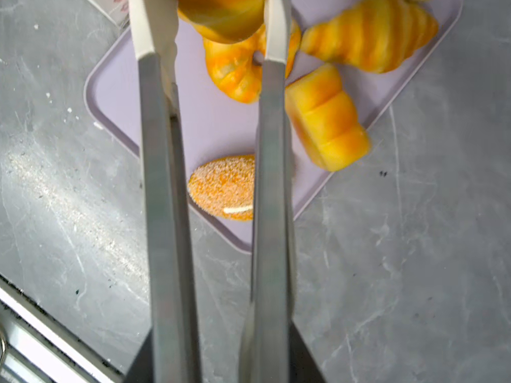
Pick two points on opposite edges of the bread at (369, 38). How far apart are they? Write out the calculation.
Real size ≈ 7.5 cm
Edges: (351, 7), (389, 70)
Size in the image = √((389 − 351)² + (70 − 7)²) = 74 px
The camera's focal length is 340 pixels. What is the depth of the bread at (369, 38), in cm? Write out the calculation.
Distance = focal length × real size ÷ size in the image = 340 × 7.5 ÷ 74 = 34.5 cm
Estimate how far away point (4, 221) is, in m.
0.381
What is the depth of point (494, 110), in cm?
41.5
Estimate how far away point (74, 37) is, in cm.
37.8
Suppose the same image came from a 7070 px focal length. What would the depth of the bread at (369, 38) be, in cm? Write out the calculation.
Distance = focal length × real size ÷ size in the image = 7070 × 7.5 ÷ 74 = 716.6 cm
